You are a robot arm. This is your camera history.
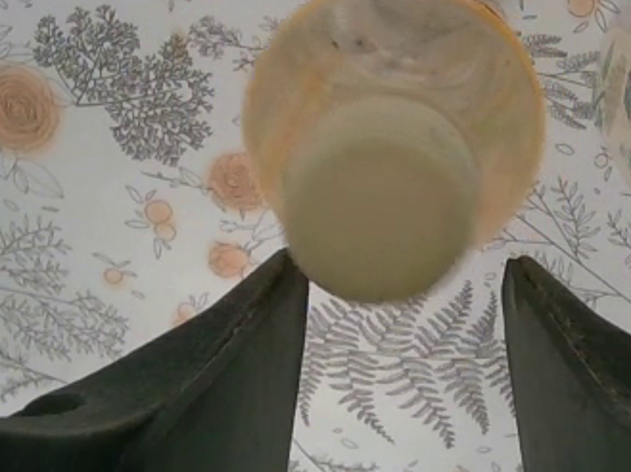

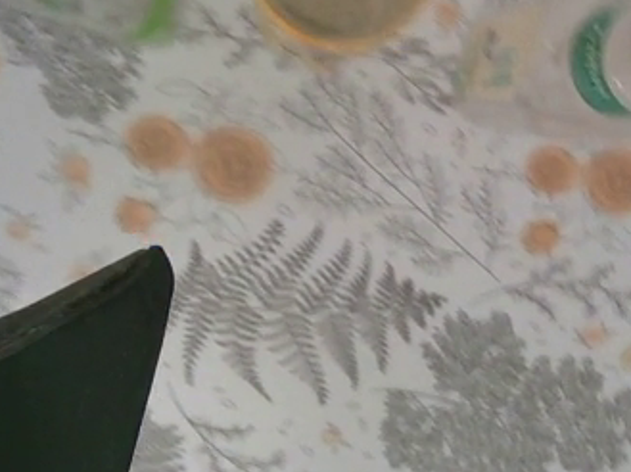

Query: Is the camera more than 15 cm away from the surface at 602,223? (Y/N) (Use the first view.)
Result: Y.
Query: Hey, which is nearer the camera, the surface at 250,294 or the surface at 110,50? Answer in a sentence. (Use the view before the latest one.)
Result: The surface at 250,294 is nearer.
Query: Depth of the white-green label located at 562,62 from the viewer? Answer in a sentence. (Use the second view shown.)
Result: I'd say 26.0 cm.
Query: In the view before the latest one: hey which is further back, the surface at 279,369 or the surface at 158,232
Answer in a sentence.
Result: The surface at 158,232 sits farther back.
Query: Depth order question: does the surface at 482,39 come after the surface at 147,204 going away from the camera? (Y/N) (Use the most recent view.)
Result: N.
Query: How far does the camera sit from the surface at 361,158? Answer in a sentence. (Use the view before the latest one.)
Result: That's 11.4 cm.
